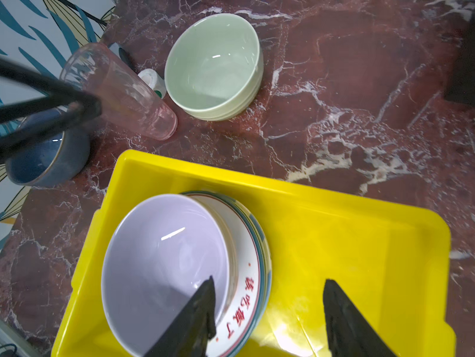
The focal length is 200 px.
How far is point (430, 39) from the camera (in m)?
0.296
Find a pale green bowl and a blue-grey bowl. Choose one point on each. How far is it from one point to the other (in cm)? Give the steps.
Pale green bowl: at (214, 65), depth ≈ 36.7 cm
Blue-grey bowl: at (69, 149), depth ≈ 35.4 cm
Offset across the image ≈ 29.1 cm
Depth offset = 36.7 - 35.4 = 1.3 cm
Distance = √(offset across the image² + depth offset²) = √(29.1² + 1.3²) = 29.1 cm
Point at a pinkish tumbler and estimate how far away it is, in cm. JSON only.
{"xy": [95, 71], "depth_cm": 27.2}
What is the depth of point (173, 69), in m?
0.328
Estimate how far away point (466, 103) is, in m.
0.260
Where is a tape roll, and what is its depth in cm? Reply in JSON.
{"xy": [148, 75], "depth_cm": 38.7}
